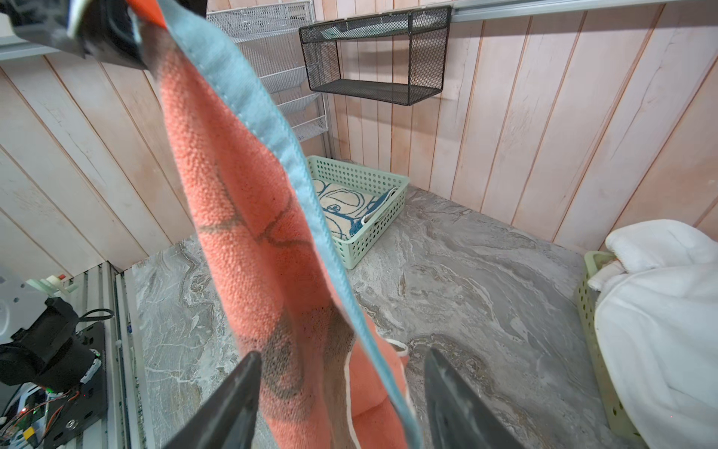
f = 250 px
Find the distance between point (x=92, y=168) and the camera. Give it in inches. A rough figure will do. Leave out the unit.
22

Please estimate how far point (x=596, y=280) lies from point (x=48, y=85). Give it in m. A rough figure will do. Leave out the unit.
0.96

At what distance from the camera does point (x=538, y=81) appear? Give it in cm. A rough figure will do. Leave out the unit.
42

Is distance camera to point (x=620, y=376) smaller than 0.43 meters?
yes

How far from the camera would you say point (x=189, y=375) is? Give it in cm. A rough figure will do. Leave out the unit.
39

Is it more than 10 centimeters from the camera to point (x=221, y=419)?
no

